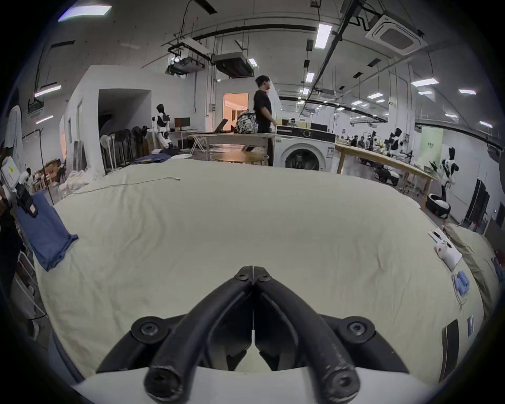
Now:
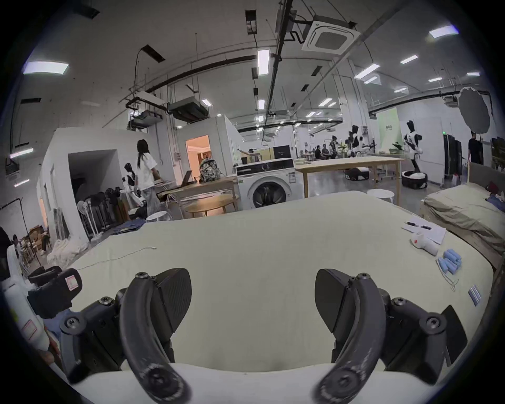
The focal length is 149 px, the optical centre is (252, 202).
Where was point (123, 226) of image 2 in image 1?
[146, 158]
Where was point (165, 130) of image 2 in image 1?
[205, 80]
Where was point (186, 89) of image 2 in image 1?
[234, 44]
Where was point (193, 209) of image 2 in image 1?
[221, 158]
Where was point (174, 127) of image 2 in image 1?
[214, 78]
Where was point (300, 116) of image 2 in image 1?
[345, 102]
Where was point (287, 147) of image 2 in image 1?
[325, 127]
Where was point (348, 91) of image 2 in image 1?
[400, 93]
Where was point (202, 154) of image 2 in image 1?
[237, 111]
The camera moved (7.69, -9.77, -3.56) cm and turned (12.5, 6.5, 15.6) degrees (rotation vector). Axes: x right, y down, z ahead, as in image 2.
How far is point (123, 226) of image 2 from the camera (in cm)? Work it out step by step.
In image 1: (146, 158)
Lens distortion: too large to triangulate
Estimated depth ≈ 93.0 cm
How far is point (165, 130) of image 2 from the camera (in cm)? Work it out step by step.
In image 1: (205, 80)
Lens distortion: too large to triangulate
Estimated depth ≈ 518.1 cm
